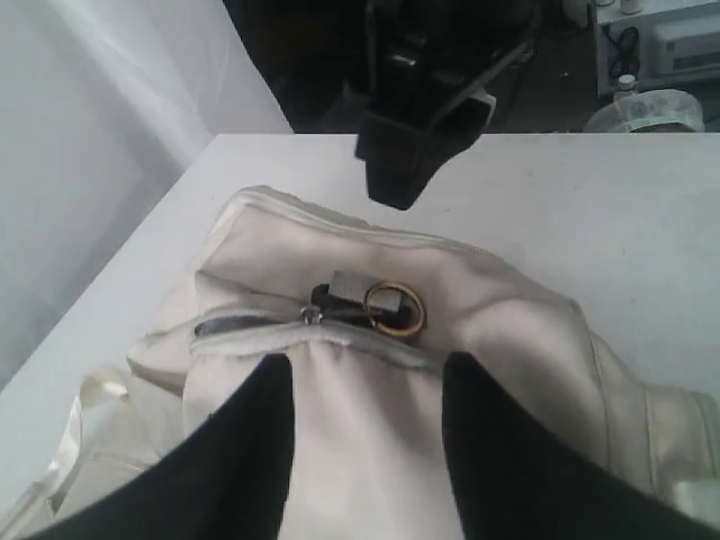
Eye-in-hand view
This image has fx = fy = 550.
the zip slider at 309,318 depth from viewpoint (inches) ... 8.8
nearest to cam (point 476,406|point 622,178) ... point 476,406
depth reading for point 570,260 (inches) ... 15.9
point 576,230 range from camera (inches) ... 16.6
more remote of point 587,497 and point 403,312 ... point 403,312
